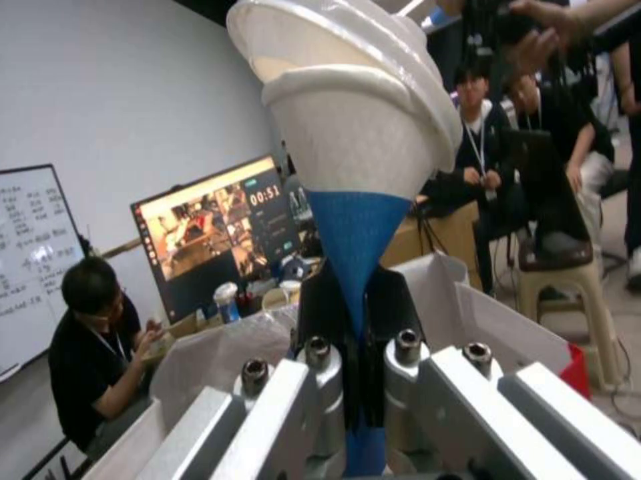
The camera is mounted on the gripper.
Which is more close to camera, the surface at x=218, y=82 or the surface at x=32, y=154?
the surface at x=32, y=154
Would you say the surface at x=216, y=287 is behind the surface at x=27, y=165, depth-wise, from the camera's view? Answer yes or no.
no
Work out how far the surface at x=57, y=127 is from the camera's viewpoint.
2.42 metres
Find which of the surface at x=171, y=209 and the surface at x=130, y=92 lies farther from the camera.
the surface at x=130, y=92
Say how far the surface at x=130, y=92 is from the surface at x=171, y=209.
2.50 metres
